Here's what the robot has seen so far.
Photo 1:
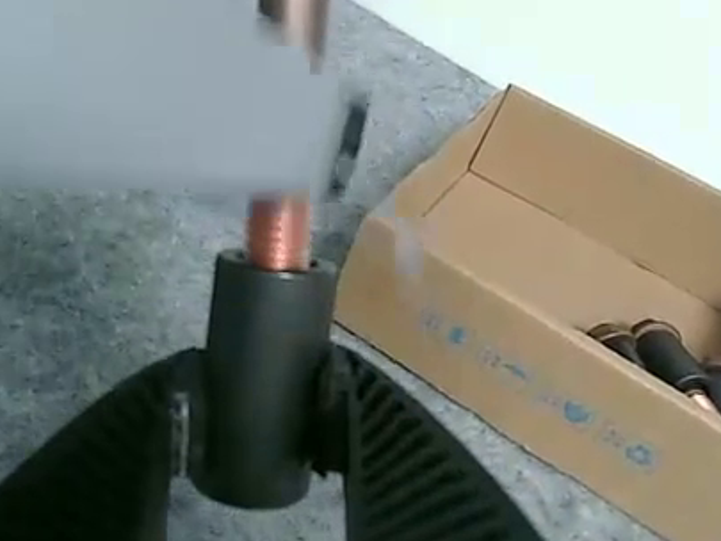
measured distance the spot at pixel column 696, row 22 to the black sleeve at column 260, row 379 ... 390 millimeters
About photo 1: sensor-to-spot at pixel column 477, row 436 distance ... 280 millimeters
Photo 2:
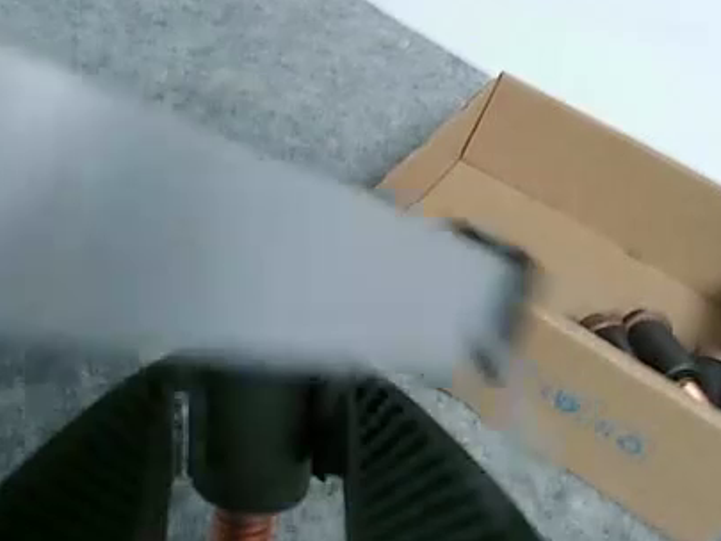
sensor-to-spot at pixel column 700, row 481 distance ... 255 millimeters
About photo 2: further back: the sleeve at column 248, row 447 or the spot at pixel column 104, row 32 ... the spot at pixel column 104, row 32
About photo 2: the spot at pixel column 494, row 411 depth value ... 280 millimeters
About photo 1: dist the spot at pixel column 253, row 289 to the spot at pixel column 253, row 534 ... 139 millimeters
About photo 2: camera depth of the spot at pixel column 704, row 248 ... 371 millimeters
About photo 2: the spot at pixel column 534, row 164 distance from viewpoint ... 386 millimeters
